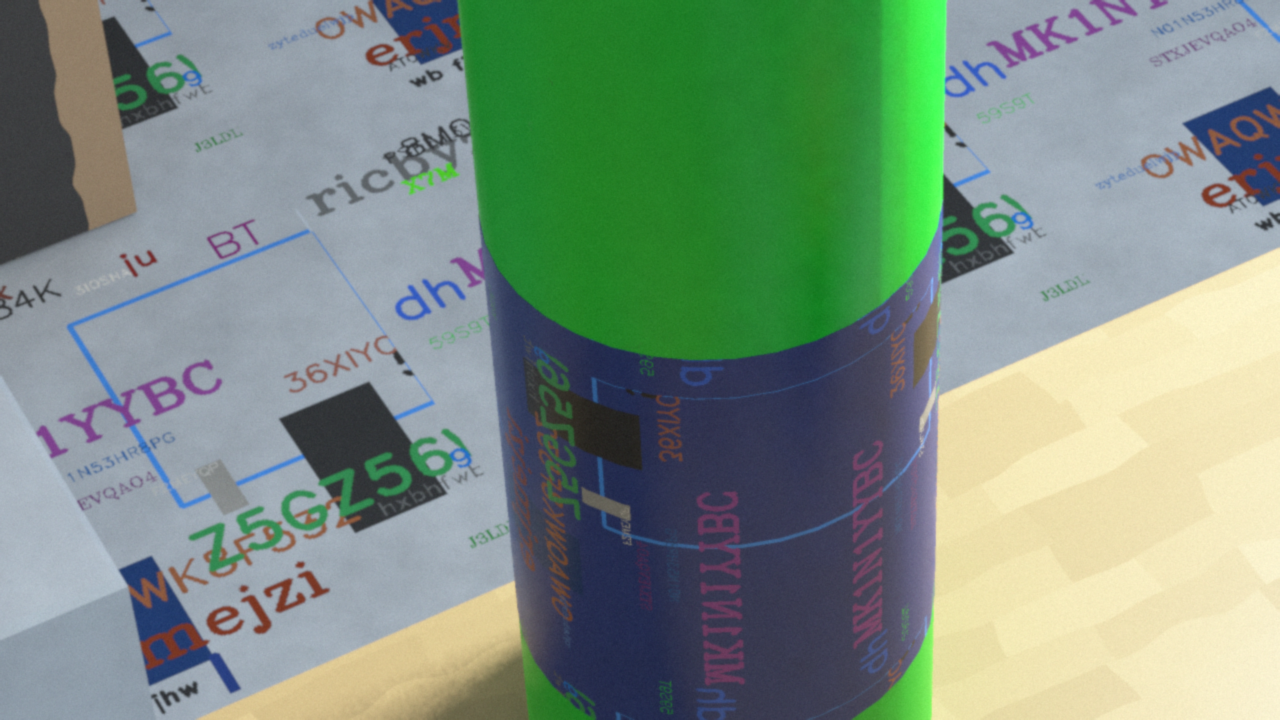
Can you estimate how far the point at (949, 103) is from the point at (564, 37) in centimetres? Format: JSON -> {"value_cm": 168.4}
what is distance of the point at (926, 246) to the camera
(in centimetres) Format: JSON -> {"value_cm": 71.9}
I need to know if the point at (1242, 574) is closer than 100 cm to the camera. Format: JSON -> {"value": true}
